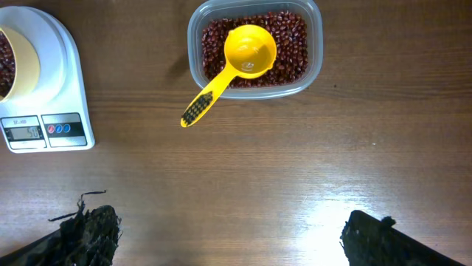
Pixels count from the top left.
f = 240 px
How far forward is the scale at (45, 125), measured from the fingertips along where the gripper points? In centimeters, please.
28.3 centimeters.

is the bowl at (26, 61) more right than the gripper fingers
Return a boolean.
False

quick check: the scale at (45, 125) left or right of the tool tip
Left.

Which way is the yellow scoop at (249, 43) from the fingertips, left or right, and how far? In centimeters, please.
Right 1.8 centimeters.

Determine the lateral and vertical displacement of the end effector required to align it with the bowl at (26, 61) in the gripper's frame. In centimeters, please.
Left 28.4 centimeters, up 2.5 centimeters.

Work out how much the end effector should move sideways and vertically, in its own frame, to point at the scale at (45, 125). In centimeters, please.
Left 31.0 centimeters, down 7.9 centimeters.

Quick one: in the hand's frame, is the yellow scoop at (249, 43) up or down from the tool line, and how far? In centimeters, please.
Up 4.7 centimeters.

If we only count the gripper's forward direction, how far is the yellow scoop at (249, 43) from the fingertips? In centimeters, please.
25.1 centimeters.

